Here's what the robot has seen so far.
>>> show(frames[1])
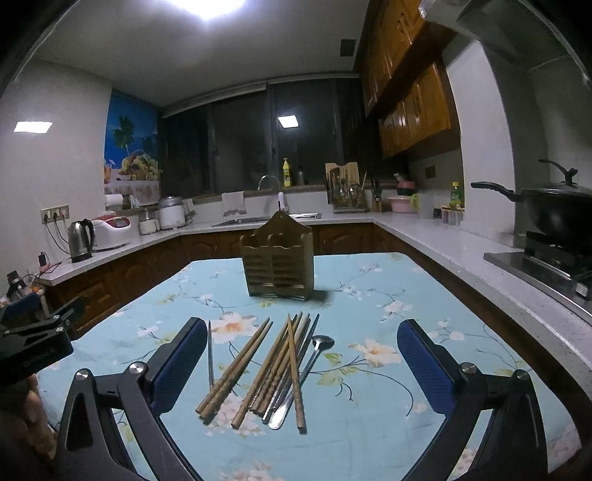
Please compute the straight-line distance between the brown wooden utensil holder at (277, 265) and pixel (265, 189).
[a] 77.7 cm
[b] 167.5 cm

b

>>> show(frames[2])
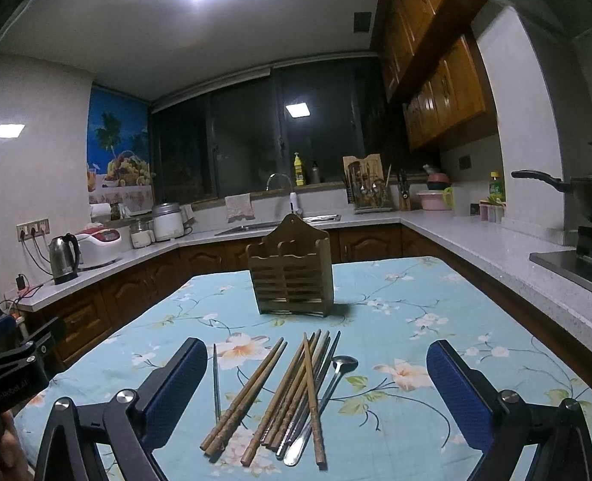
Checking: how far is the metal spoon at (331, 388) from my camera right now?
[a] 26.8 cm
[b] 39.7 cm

a

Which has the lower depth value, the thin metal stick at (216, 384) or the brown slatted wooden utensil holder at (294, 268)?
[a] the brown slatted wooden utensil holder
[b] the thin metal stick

b

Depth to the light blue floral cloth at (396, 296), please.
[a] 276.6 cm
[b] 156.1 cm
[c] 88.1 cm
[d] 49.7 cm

d

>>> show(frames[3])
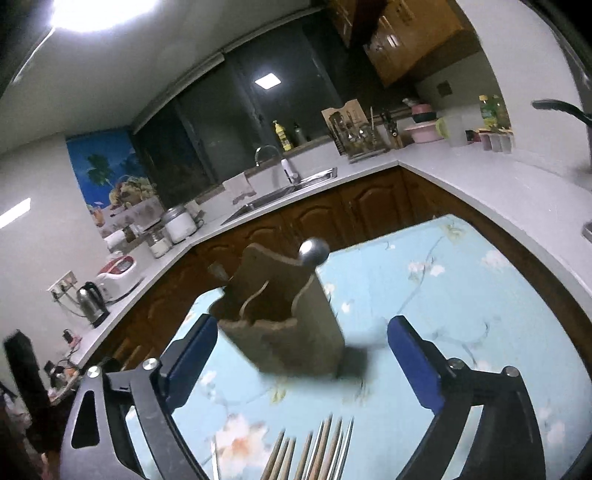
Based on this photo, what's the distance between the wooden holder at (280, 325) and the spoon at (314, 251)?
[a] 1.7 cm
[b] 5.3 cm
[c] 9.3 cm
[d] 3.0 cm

c

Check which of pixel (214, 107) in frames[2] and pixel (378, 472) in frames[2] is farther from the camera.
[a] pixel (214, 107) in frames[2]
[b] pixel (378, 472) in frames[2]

a

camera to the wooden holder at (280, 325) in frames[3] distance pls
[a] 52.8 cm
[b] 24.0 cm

b

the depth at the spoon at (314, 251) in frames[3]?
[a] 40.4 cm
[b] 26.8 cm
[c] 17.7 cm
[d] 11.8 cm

b

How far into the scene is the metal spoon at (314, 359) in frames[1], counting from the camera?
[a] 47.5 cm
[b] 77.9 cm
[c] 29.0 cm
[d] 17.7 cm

c

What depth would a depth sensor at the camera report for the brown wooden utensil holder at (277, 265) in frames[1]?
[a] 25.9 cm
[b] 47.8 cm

b

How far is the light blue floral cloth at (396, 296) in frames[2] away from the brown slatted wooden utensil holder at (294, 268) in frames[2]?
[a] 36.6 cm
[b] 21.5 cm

b

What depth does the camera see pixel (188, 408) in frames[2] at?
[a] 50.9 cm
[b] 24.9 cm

b

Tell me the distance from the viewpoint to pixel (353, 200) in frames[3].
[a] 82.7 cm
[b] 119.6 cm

b

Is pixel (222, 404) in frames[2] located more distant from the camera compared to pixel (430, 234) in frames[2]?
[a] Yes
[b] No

b

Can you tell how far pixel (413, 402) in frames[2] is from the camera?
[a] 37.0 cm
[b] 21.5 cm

b

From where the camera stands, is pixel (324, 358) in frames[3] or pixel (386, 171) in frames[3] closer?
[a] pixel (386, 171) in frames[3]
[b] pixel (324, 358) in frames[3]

b

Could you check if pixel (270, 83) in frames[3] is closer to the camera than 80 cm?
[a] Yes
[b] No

b

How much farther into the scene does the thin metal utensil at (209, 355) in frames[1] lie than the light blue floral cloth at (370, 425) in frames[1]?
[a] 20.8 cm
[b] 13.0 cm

b

